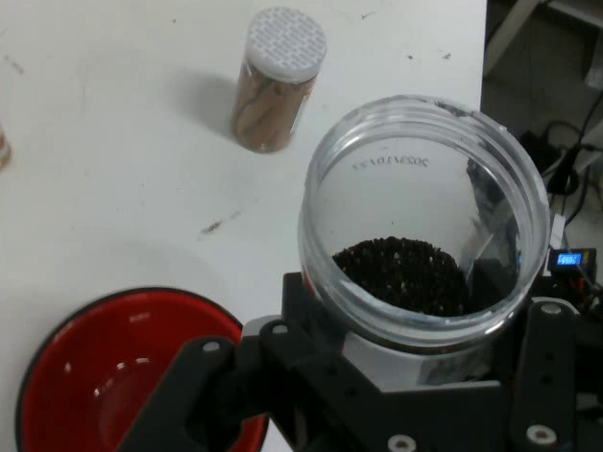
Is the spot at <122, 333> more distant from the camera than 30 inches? No
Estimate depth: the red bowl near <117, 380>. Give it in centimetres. 41.4
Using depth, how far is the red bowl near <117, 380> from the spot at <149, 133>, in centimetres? 22.2
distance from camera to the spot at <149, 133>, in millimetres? 524
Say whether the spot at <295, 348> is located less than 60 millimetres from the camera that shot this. No
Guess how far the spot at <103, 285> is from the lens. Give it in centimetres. 45.4
